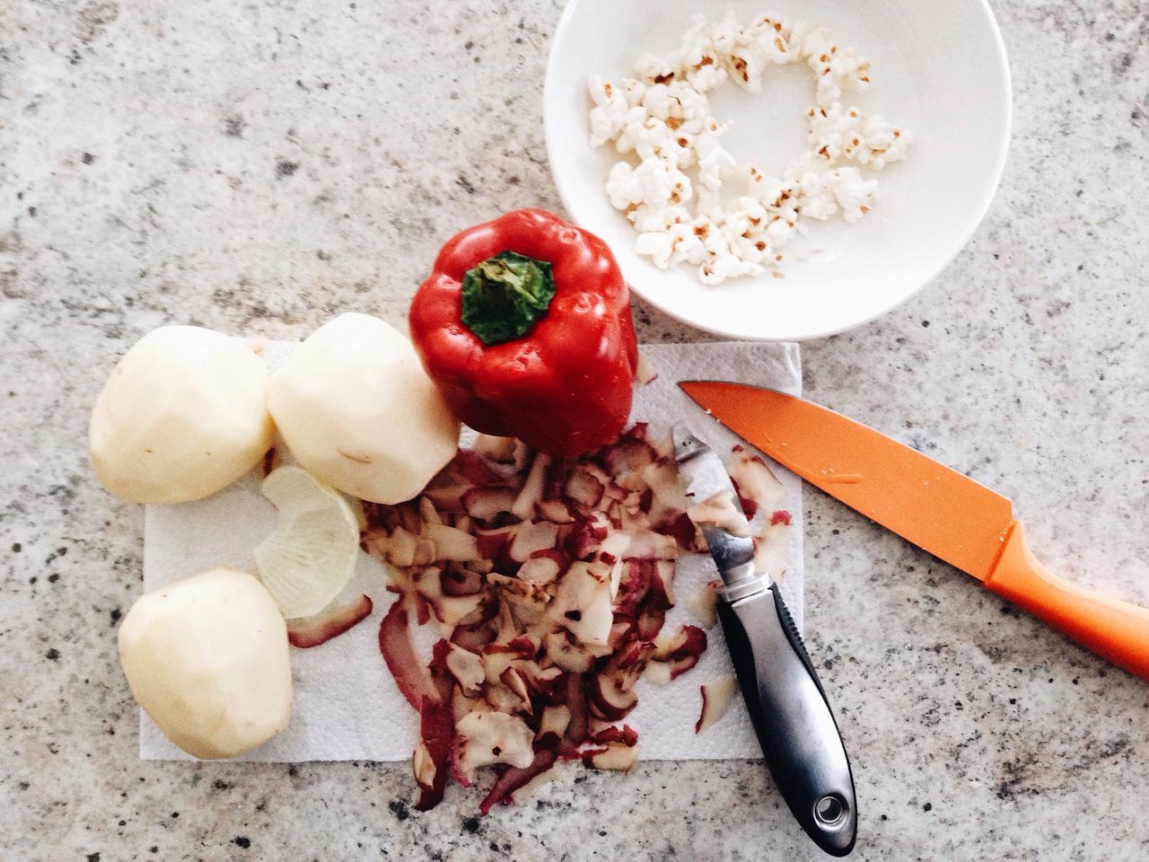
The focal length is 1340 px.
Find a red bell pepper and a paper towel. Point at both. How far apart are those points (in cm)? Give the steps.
Red bell pepper: at (530, 333), depth ≈ 47.0 cm
Paper towel: at (356, 664), depth ≈ 53.8 cm
Gap across the image ≈ 14.7 cm
Depth gap = 53.8 − 47.0 = 6.8 cm
Distance = √(gap across the image² + depth gap²) = √(14.7² + 6.8²) = 16.2 cm
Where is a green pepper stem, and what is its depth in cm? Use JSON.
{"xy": [505, 296], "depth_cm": 45.9}
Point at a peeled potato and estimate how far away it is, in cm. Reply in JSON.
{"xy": [362, 410], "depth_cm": 48.8}
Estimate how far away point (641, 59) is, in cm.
53.3
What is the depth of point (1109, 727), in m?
0.549
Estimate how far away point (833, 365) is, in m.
0.550
